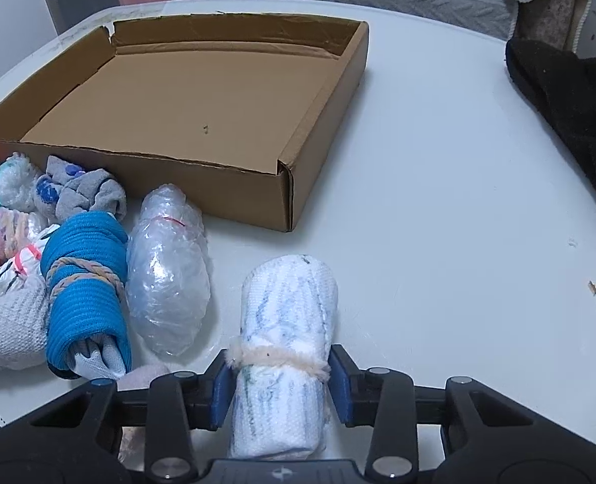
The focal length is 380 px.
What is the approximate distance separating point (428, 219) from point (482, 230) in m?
0.036

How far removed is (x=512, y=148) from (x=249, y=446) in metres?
0.285

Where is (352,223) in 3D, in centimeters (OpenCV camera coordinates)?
(3.2, -1.1, 21.8)

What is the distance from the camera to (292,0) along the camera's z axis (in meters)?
0.494

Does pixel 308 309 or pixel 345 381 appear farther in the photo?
pixel 308 309

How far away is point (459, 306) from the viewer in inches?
7.18

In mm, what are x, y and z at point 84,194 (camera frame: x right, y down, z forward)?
(-130, -31, 203)

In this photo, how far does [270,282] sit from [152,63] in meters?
0.354

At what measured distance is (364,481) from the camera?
0.051 meters

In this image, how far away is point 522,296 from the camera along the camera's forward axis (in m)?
0.184

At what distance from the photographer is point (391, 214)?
0.222 m

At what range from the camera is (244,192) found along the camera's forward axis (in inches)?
7.81

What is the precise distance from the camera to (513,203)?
22.7cm

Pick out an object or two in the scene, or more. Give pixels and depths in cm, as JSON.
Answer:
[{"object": "white sock roll", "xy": [283, 351], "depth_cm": 12.2}, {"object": "cardboard box", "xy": [203, 95], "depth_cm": 31.1}]

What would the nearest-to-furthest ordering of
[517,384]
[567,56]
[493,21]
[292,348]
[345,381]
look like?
[345,381], [292,348], [517,384], [567,56], [493,21]

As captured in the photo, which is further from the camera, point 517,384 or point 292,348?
point 517,384

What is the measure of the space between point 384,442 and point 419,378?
10.8 centimetres

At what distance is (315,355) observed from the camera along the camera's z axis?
12.5 centimetres
